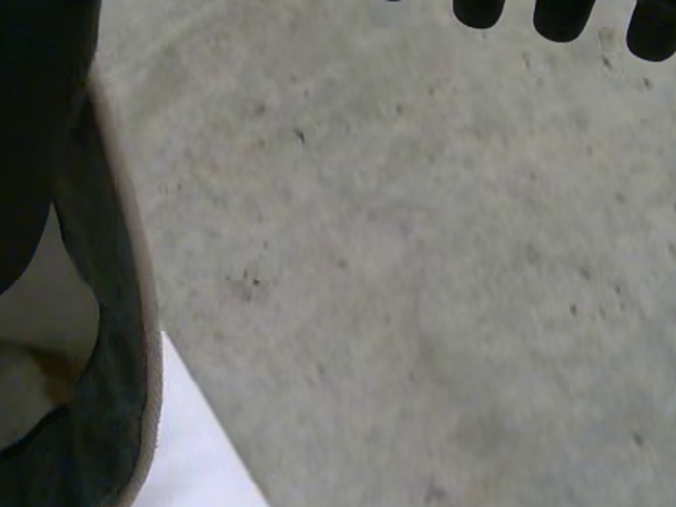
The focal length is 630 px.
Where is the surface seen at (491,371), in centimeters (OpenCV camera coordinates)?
(11.0, 8.5, 44.4)

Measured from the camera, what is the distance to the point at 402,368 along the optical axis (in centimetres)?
45.2

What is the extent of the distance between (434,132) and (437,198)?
0.168 ft

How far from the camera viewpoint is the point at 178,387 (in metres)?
0.437

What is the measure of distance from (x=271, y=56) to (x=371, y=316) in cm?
21.8

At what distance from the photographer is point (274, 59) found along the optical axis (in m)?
0.492

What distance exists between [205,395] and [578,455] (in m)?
0.272

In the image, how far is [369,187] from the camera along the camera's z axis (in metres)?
0.470

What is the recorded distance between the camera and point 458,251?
45.6 centimetres

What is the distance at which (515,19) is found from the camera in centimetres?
47.0

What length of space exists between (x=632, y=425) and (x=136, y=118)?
17.22 inches

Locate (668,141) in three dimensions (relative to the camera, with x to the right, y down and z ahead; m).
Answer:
(0.243, -0.082, 0.445)

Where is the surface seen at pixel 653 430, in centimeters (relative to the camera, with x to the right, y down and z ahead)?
(22.0, 12.3, 42.4)

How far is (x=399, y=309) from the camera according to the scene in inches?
18.00

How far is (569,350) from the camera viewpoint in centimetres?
43.8

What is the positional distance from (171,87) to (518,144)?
274mm

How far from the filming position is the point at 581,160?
0.452 m

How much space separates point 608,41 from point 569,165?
10.1 cm
